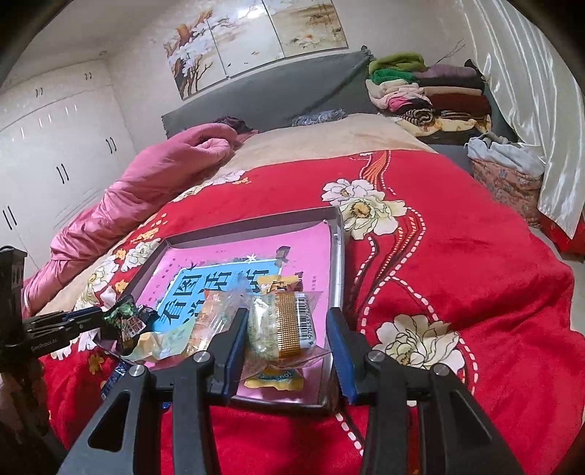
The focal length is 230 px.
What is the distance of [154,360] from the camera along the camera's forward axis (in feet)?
0.56

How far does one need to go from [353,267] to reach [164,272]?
0.940 ft

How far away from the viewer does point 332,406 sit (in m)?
0.11

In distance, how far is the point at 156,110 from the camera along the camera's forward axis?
189.7 cm

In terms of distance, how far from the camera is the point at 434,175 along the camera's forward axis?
32.8cm

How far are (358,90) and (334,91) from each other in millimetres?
202

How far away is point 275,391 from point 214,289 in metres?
0.16

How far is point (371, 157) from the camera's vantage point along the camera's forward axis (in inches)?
18.62

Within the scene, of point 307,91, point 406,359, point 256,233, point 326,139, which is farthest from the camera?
point 307,91

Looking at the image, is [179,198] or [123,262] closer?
[123,262]

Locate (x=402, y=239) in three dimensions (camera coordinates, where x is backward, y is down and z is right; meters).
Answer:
(-0.215, -0.017, 0.117)

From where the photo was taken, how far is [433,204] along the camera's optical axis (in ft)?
0.84

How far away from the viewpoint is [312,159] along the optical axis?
61.8cm

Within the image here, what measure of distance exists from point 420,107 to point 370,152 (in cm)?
108.2

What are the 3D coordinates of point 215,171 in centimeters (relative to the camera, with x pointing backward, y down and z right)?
(-90.9, -37.1, -33.0)

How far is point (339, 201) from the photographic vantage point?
1.133 feet

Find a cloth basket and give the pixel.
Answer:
[508,182]

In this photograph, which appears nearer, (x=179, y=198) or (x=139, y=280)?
(x=139, y=280)
